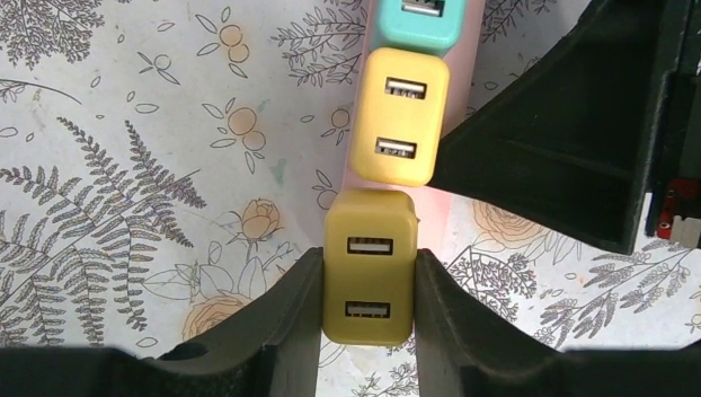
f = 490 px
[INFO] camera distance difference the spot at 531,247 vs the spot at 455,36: 8.2 cm.
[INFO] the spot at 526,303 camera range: 22.8 cm.
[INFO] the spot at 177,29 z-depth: 21.1 cm.
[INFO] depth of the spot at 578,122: 14.2 cm.
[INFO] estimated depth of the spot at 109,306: 22.4 cm.
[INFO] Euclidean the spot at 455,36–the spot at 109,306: 18.9 cm.
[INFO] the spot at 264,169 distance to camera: 21.8 cm.
